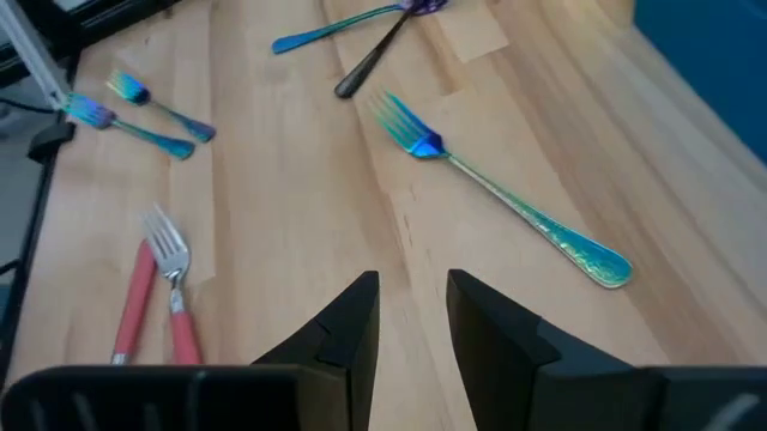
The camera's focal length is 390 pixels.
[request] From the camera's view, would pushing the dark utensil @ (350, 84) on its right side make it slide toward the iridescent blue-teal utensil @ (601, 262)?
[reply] No.
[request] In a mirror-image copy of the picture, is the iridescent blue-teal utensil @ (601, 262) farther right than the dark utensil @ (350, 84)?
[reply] No.
